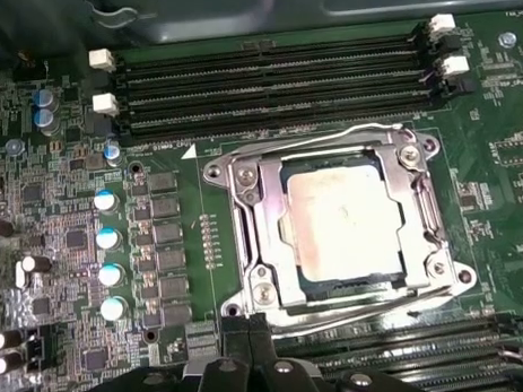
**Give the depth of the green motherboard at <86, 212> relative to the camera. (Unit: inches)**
7.1 inches or so.

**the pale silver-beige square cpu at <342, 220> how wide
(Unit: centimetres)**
4.5 centimetres

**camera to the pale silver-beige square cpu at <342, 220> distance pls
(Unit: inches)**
It's roughly 6.9 inches from the lens.

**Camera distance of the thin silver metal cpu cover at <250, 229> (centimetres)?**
Roughly 17.7 centimetres.

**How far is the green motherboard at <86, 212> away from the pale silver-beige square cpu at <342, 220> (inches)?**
About 4.0 inches, straight-line.

